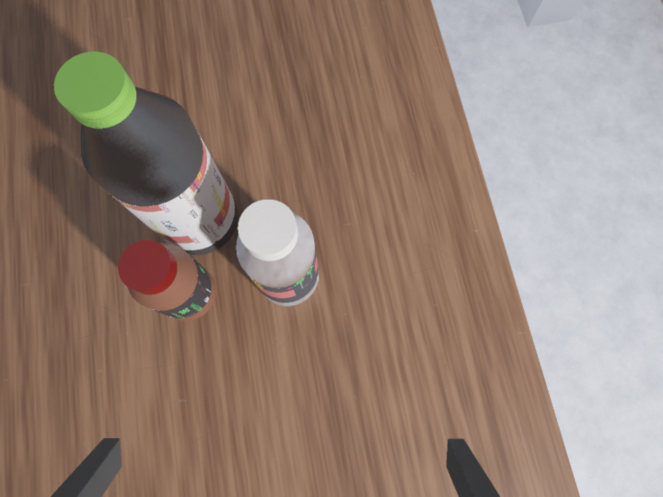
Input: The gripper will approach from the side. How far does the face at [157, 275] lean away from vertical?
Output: 90 degrees
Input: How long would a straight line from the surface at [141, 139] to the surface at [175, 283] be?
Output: 9.4 cm
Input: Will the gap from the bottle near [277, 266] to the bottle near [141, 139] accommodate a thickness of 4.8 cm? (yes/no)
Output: no
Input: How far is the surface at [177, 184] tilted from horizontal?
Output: 90 degrees
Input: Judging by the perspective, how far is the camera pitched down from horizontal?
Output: 75 degrees
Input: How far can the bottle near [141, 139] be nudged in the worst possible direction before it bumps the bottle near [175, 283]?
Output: 0.7 cm
